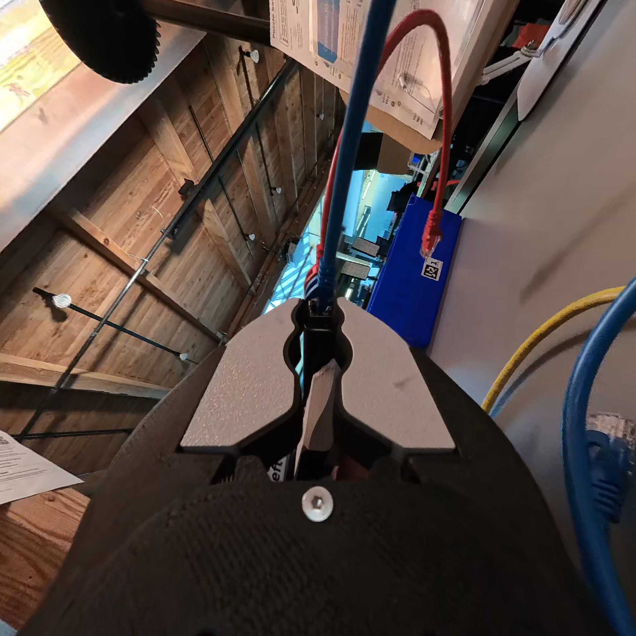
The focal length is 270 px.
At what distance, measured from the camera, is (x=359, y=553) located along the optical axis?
4.4 cm

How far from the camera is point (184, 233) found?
368.5 cm

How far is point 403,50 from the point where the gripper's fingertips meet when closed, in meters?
0.425

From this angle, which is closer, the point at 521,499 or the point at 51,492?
the point at 521,499

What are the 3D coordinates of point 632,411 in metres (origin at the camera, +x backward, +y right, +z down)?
(-0.108, 0.128, 0.038)

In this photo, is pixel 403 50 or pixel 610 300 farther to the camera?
pixel 403 50

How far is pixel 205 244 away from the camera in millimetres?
4188

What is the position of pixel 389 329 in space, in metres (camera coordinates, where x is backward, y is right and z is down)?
(-0.103, 0.028, 0.005)

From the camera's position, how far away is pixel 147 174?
2855mm

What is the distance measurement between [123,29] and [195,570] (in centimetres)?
142.1

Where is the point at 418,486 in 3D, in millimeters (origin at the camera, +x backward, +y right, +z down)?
(-53, 20, 34)

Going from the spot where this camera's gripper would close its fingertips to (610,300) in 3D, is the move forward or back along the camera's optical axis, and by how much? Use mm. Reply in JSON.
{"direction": "back", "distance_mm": 20}

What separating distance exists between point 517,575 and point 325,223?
12.1 centimetres

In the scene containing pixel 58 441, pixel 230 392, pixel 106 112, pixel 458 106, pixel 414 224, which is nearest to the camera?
pixel 230 392

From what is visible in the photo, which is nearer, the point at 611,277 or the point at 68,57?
the point at 611,277

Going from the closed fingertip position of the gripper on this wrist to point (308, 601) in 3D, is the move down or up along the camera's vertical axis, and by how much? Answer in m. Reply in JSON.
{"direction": "down", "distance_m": 0.050}

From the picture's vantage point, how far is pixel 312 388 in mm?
146

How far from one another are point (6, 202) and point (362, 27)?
166.6 centimetres

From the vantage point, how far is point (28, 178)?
1.263m

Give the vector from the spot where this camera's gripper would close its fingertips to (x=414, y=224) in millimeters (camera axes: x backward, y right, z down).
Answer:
(-332, 172, -159)

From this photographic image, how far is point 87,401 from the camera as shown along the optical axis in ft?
10.228

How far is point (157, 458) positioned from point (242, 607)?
35 millimetres

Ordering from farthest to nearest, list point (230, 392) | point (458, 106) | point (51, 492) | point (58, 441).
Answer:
point (58, 441) → point (51, 492) → point (458, 106) → point (230, 392)

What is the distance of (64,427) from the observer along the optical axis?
2.940m

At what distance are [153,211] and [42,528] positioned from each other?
324.9cm

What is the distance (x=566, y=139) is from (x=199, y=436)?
355mm

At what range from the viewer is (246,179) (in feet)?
15.092
